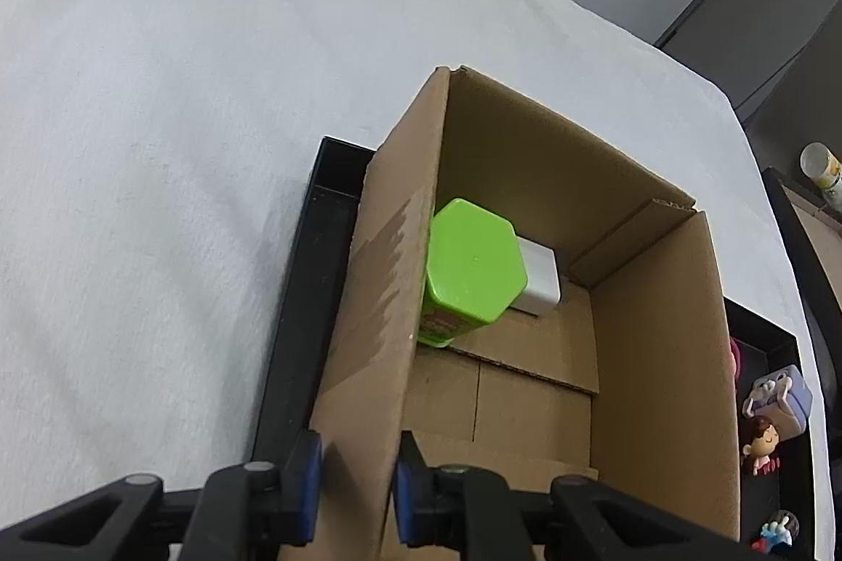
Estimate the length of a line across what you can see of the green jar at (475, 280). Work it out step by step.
True size ≈ 5.0 cm
Edge pixels: (470, 333), (483, 208)
Apparent size = √((483 − 470)² + (333 − 208)²) = 126 px
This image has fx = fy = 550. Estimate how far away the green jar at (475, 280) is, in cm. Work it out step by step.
Depth = focal length × true size / apparent size = 550 × 5.0 / 126 = 21.8 cm
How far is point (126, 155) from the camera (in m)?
0.247
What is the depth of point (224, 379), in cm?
21.7
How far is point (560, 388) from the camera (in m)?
0.262
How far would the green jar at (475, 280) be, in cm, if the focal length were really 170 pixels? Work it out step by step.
Depth = focal length × true size / apparent size = 170 × 5.0 / 126 = 6.7 cm
